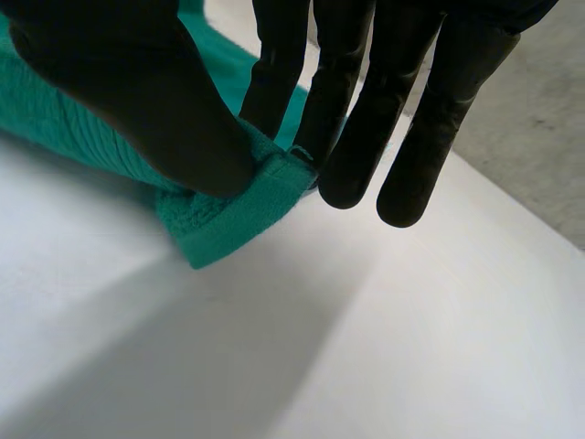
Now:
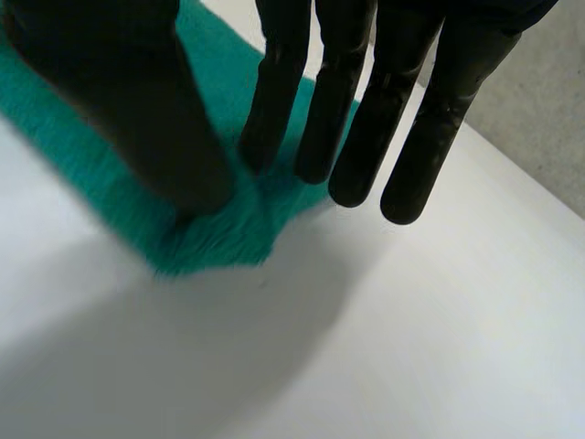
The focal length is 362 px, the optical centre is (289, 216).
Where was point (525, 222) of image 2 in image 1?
[467, 217]
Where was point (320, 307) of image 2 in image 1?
[258, 315]
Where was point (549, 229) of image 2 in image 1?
[491, 221]
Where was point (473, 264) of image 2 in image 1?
[410, 262]
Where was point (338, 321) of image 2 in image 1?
[275, 326]
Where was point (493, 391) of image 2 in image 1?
[420, 377]
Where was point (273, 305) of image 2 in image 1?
[212, 317]
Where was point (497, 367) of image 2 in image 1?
[426, 354]
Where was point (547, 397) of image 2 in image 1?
[471, 376]
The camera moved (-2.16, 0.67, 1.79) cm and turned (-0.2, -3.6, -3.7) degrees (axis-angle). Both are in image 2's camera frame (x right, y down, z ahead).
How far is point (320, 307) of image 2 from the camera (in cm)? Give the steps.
Same point in image 1: (258, 315)
Lens distortion: small
Without the rotation = (258, 315) rotated by (0.2, 3.6, 3.7) degrees = (275, 312)
Shift in x = 275 - 320 = -45 px
Pixels from centre = 275 - 289 = -14 px
Depth = (focal length * move right - pixels from centre * move ahead) / shift = (362 * (-2.16) - (-14) * 1.79) / (-45) = (-781.92 - (-25.06)) / (-45) = -756.86 / (-45) = 16.8 cm
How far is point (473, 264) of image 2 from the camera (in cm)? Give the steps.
Same point in image 1: (410, 262)
Lens distortion: small
Without the rotation = (410, 262) rotated by (0.2, 3.6, 3.7) degrees = (432, 270)
Shift in x = 432 - 473 = -41 px
Pixels from centre = 432 - 289 = 143 px
Depth = (focal length * move right - pixels from centre * move ahead) / shift = (362 * (-2.16) - 143 * 1.79) / (-41) = (-781.92 - 255.97) / (-41) = -1037.89 / (-41) = 25.3 cm
